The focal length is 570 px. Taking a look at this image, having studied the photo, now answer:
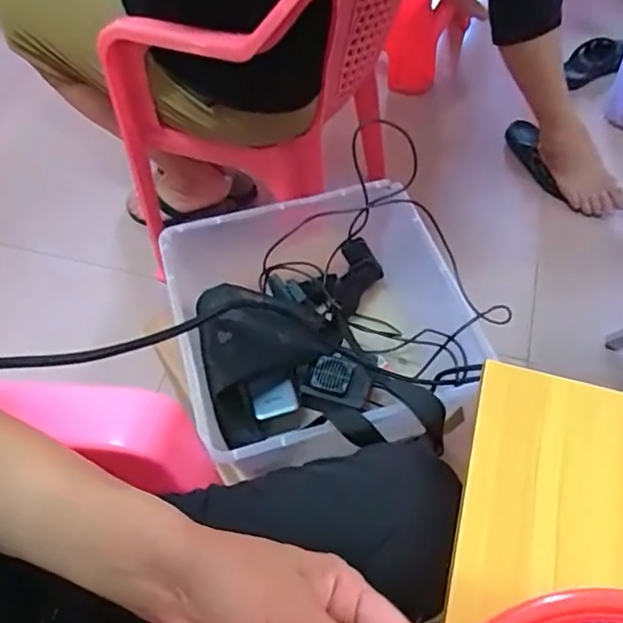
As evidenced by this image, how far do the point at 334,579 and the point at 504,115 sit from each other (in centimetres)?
149.3

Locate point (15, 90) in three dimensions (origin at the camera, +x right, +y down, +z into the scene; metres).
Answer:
(-0.865, -0.645, 1.716)

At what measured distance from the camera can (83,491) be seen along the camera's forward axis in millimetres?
317

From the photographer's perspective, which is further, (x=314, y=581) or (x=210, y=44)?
(x=210, y=44)

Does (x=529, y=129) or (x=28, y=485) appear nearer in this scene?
(x=28, y=485)

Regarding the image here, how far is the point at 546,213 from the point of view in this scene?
1.24m

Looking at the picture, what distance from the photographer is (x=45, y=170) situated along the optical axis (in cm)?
175.3

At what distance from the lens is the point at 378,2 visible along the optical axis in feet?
2.32

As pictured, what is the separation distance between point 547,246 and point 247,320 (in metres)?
0.86

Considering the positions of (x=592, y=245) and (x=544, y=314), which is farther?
(x=544, y=314)

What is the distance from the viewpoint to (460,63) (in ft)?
4.97

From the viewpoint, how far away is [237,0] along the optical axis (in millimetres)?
641

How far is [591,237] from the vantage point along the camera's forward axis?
1.18m

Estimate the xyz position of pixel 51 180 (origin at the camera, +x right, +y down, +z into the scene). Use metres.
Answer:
(-0.785, -0.392, 1.759)

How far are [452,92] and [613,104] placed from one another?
16.24 inches

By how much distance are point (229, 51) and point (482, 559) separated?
587mm

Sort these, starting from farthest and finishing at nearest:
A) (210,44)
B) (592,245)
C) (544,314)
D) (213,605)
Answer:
(544,314) → (592,245) → (210,44) → (213,605)

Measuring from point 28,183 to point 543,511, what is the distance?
5.880 ft

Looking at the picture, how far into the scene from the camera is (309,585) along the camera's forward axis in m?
0.27

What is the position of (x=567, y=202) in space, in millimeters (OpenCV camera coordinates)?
(522, -221, 1162)

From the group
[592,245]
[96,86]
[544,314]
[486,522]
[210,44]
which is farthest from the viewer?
[544,314]

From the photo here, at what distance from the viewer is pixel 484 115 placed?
1537 mm

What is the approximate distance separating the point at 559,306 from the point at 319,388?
85.4cm
